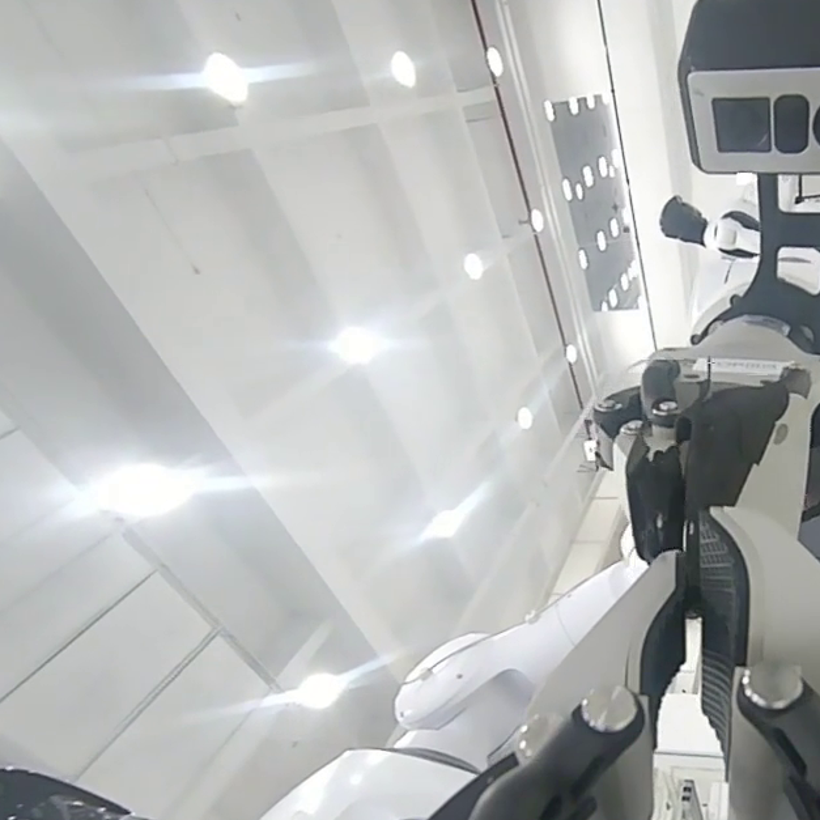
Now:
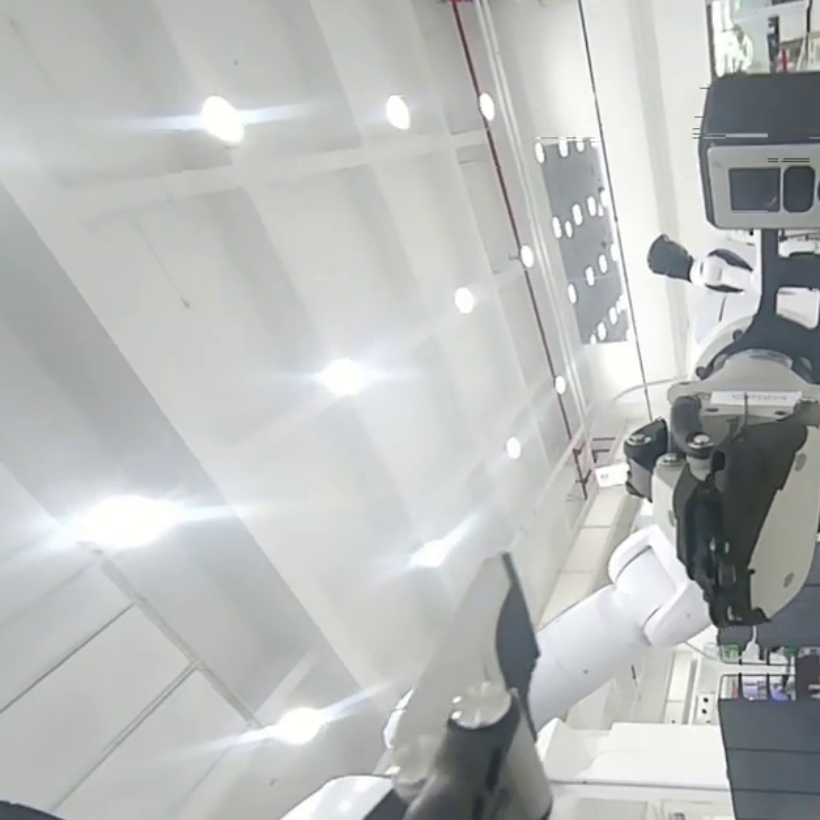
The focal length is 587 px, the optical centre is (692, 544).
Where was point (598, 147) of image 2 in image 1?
[609, 104]
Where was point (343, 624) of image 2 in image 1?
[359, 593]
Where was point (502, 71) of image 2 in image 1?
[510, 24]
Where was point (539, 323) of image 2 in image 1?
[549, 290]
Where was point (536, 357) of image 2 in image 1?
[547, 325]
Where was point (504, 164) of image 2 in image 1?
[512, 123]
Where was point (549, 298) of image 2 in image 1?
[560, 264]
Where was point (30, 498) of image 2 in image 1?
[50, 466]
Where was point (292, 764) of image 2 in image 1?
[313, 728]
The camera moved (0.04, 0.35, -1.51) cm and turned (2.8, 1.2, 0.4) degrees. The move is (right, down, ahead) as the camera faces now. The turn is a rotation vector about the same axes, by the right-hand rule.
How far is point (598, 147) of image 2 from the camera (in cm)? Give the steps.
Match in image 1: (609, 104)
Lens distortion: small
With the camera's turn undone = (609, 104) rotated by (-2.8, -1.2, -0.4) degrees = (597, 147)
Parallax in x = 597 - 598 = -1 px, too small to triangulate
Depth by eye ≈ 673.8 cm
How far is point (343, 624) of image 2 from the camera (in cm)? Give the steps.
Match in image 1: (359, 593)
Lens distortion: small
With the camera's turn undone = (359, 593) rotated by (-2.8, -1.2, -0.4) degrees = (341, 625)
Parallax in x = 341 - 343 = -2 px, too small to triangulate
Depth by eye ≈ 491.6 cm
